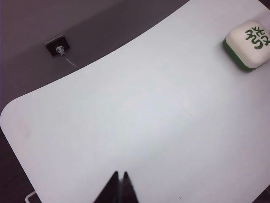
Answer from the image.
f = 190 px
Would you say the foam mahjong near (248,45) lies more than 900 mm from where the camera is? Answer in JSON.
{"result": false}
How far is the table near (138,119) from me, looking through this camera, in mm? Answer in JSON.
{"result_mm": 420}
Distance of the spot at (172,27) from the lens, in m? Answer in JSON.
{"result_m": 0.500}
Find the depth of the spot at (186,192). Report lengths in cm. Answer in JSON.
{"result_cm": 37.5}
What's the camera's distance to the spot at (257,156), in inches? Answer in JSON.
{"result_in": 15.9}
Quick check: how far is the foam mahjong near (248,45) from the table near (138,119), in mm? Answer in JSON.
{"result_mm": 294}
